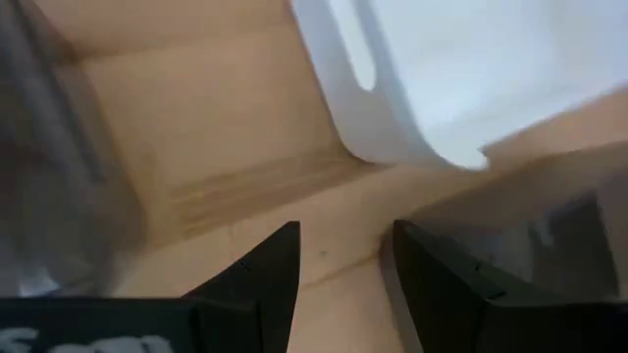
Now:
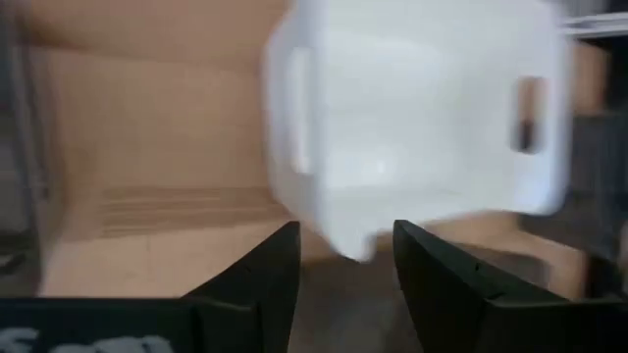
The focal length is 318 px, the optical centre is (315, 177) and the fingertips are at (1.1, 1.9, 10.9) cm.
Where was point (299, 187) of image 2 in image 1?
[371, 106]
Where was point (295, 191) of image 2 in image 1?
[368, 116]
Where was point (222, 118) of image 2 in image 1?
[267, 82]
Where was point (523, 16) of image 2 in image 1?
out of view
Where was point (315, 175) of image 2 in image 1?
[386, 79]
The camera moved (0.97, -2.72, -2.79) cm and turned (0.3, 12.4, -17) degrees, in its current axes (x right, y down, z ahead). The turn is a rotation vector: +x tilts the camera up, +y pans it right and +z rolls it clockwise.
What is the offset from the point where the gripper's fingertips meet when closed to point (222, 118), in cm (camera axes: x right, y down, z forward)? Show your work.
In image 1: (267, 82)
Lens distortion: small
Corrected for the turn = (267, 82) rotated by (-0.3, -12.4, 17) degrees = (226, 59)
Disparity in y = 59 − 118 = -59 px
Pixels from centre = 59 − 177 = -118 px
Depth = (focal length × move down − pixels from centre × move ahead) / disparity = (318 × (-2.72) − (-118) × (-2.79)) / (-59) = (-864.96 − 329.22) / (-59) = -1194.18 / (-59) = 20.2 cm
Right of the camera = (x − centre x) × depth / focal length = (222 − 315) × 20.2 / 318 = -5.9 cm
Down from the camera = (y − centre y) × depth / focal length = (118 − 177) × 20.2 / 318 = -3.7 cm
Offset = (right, down, depth) − fingertips = (-5.9, -3.7, 20.2) − (1.1, 1.9, 10.9) = (-7.0, -5.6, 9.3) cm
Is that point where the fingertips would close? no
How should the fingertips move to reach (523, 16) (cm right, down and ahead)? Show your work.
In image 1: out of view, so can't triangulate
Depth by eye ≈ 22.0 cm
Right of the camera ≈ 14.6 cm
Down from the camera ≈ -11.3 cm
Offset = (right, down, depth) − fingertips = (14.6, -11.3, 22.0) − (1.1, 1.9, 10.9) = (13.5, -13.2, 11.1) cm
Is that point where the fingertips would close? no
